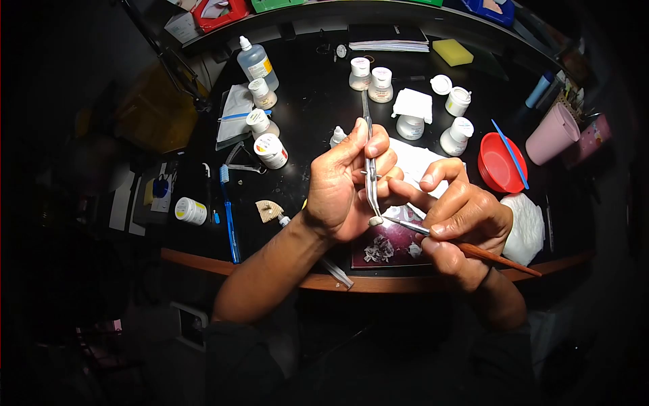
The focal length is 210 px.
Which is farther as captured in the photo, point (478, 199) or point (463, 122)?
point (463, 122)

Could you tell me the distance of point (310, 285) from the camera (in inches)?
11.56

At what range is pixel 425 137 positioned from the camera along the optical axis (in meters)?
0.326

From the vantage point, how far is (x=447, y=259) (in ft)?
0.398

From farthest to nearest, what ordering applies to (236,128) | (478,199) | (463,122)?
(236,128) → (463,122) → (478,199)

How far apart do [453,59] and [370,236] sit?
0.490 meters

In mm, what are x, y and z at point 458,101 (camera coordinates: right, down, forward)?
(252, -206, 292)

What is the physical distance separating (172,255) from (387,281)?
43.1 cm

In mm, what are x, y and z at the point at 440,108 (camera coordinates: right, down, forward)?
(240, -212, 344)

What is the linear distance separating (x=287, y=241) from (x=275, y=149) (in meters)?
0.162

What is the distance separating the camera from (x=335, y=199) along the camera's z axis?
0.177m

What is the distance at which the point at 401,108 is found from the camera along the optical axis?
27.5 centimetres

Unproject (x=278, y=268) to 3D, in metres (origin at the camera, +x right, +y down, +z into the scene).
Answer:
(-0.053, 0.067, 0.228)

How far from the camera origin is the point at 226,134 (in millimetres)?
387

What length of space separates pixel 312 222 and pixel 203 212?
260 mm

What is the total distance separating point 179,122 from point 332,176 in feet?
2.193

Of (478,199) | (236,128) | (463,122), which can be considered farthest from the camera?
(236,128)

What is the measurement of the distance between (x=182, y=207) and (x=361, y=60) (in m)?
0.431

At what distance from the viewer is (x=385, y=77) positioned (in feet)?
1.007

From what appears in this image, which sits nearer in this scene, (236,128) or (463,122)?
(463,122)

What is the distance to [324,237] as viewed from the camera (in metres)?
0.208

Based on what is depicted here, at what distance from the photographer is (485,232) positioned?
132 mm
